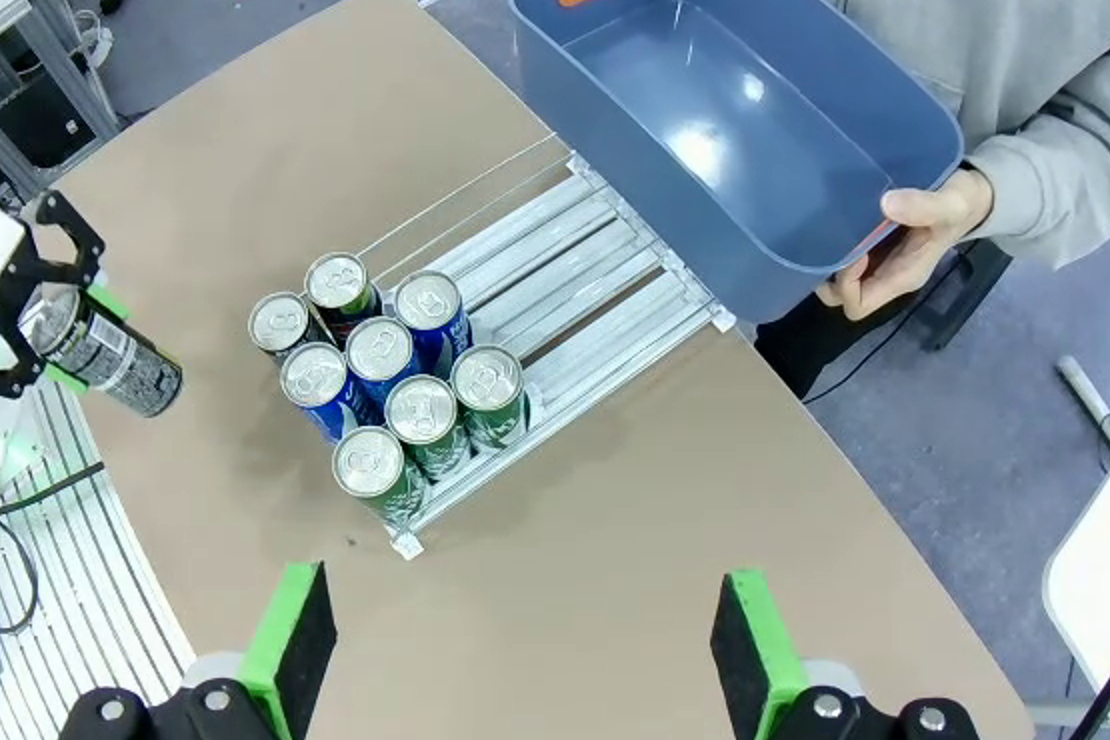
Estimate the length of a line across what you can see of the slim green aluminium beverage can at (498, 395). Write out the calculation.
Physical size ≈ 4.7 cm
Edge pixels: (460, 403), (525, 390)
Apparent size = sqrt((525 - 460)^2 + (403 - 390)^2) = 66 px
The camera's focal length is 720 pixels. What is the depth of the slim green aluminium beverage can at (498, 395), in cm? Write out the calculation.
Depth = focal length * physical size / apparent size = 720 * 4.7 / 66 = 51.3 cm
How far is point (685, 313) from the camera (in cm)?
67.2
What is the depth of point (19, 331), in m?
0.383
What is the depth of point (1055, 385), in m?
1.537
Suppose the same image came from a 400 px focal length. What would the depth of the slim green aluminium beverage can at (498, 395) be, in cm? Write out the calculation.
Depth = focal length * physical size / apparent size = 400 * 4.7 / 66 = 28.5 cm
